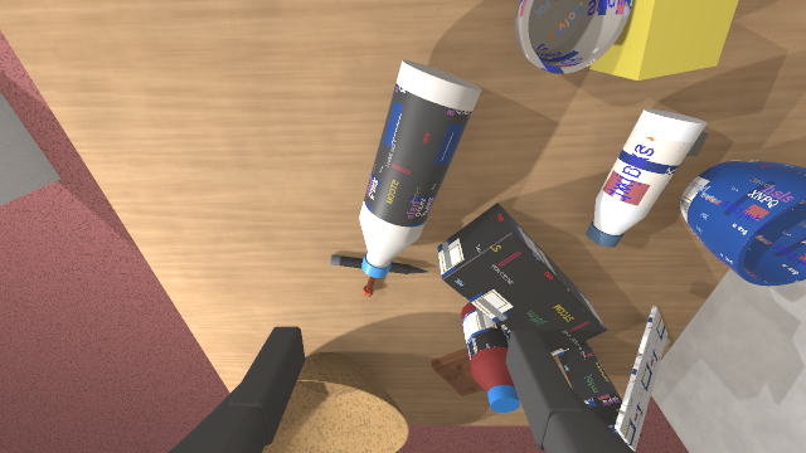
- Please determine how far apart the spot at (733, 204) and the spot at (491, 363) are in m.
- 0.255 meters
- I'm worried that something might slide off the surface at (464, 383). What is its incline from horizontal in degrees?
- 0 degrees
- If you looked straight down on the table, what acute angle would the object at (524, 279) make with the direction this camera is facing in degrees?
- 46 degrees
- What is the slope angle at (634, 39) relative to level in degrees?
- 90 degrees
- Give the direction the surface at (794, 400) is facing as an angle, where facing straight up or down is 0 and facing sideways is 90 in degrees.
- 90 degrees
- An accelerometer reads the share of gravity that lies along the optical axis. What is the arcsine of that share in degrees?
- 57 degrees
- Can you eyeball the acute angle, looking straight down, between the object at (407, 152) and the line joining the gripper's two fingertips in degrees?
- 73 degrees
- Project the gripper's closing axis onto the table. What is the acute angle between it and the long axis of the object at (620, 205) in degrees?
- 83 degrees
